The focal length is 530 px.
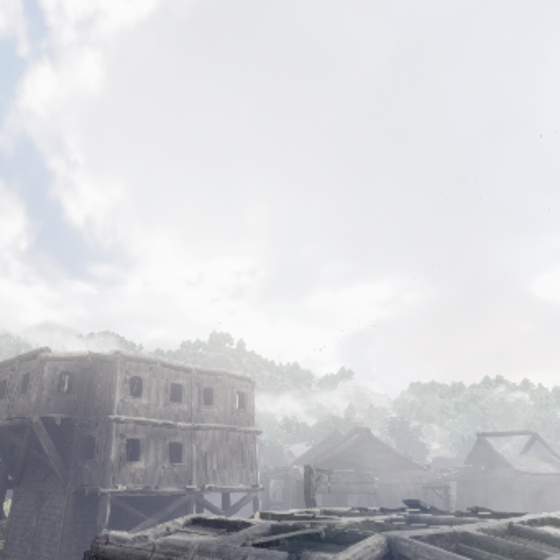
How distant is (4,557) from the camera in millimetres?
23512

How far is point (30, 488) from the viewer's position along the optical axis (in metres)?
23.7

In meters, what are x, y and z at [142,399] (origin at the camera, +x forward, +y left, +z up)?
(23.30, 6.38, -5.58)

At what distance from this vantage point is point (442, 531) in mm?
9288

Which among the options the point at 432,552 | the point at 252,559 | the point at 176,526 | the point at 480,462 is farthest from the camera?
the point at 480,462

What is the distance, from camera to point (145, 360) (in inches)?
946

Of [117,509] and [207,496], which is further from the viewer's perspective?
[207,496]

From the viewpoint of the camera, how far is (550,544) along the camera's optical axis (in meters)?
10.6

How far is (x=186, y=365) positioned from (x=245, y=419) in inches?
191

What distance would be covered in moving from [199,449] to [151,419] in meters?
3.21

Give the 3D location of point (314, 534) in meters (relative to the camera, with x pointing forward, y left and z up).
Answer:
(8.17, -0.47, -3.96)

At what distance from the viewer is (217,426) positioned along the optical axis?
26364 millimetres

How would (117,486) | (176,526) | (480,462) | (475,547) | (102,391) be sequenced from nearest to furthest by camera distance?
(475,547)
(176,526)
(117,486)
(102,391)
(480,462)

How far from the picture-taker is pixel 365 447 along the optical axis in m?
36.3

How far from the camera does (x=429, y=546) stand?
7.87 meters

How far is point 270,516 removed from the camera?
12493 mm

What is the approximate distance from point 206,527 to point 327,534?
291 centimetres

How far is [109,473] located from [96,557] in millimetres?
13143

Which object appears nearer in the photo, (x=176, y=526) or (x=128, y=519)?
(x=176, y=526)

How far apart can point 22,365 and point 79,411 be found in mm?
3614

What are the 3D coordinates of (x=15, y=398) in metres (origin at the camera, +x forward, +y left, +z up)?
(22.76, 12.05, -5.50)

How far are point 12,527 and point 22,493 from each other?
156cm

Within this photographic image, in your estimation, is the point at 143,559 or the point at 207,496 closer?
the point at 143,559
